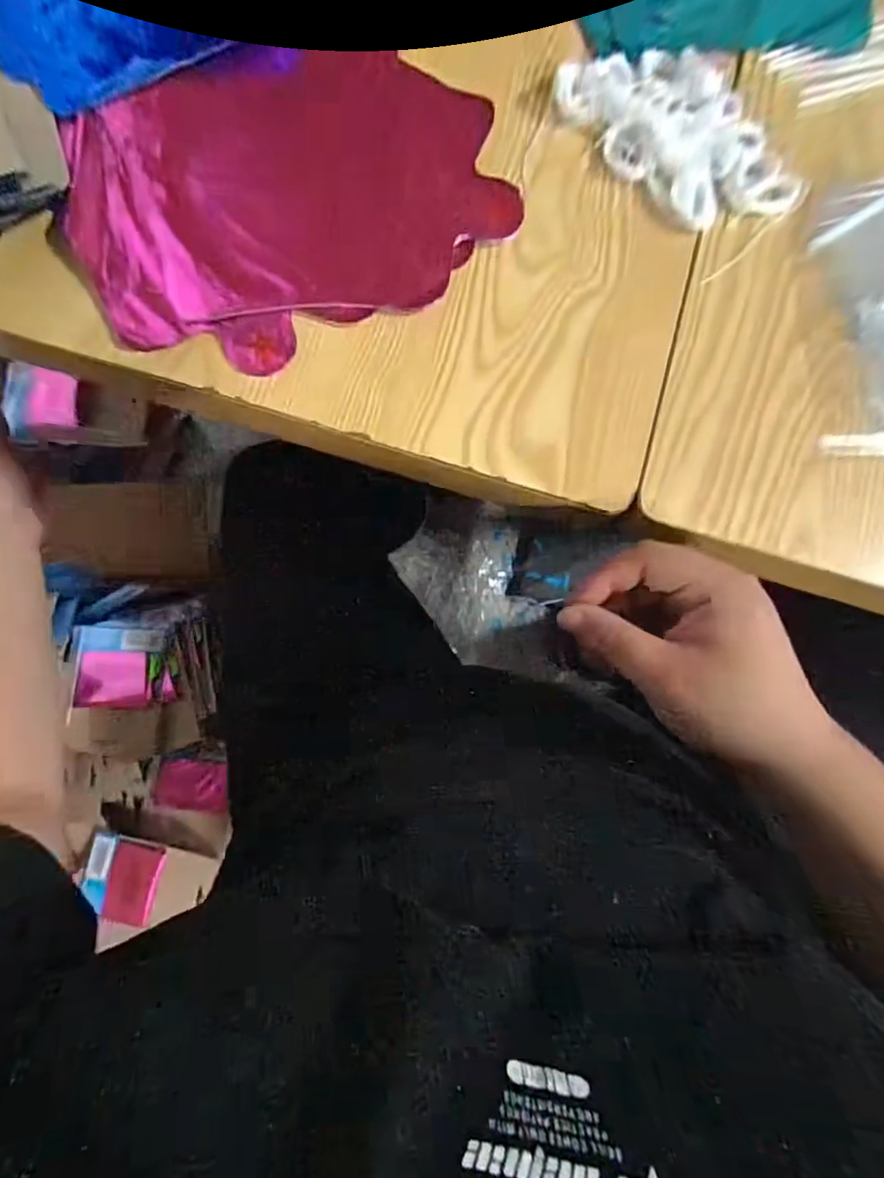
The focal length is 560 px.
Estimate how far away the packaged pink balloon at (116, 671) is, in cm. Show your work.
Edges: (72, 687), (173, 687)
True size ~ 12.1 cm
Size in pixels = 173 - 72 = 101 px
Depth = focal length * true size / size in pixels = 560 * 12.1 / 101 = 67.1 cm
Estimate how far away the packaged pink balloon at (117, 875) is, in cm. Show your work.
Edges: (130, 839), (109, 923)
True size ~ 10.3 cm
Size in pixels = sqrt((130 - 109)**2 + (923 - 839)**2) = 87 px
Depth = focal length * true size / size in pixels = 560 * 10.3 / 87 = 66.3 cm
